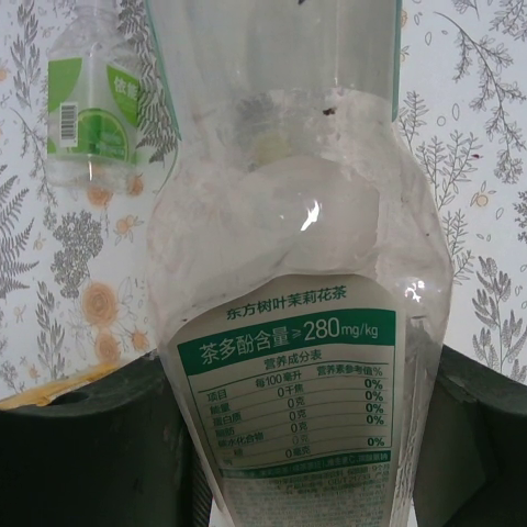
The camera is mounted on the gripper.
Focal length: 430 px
Query: In a camera coordinate system whose z axis points into the scene, would the bottle @ (94, 65) sit at a higher z than the green-and-white label @ (294, 365)?
Result: yes
Query: Along the camera's left-right direction, which way would the green-and-white label @ (294, 365) have to move to get farther from the bottle @ (94, 65): right or left?
Result: right
Query: Which of the bottle @ (94, 65) or the green-and-white label @ (294, 365) could the wrist camera touch with a longer straight move?
Result: the bottle
Query: Would a gripper entering from the left border of the photo reach the bottle @ (94, 65) sooner than one entering from the right border?
Result: yes
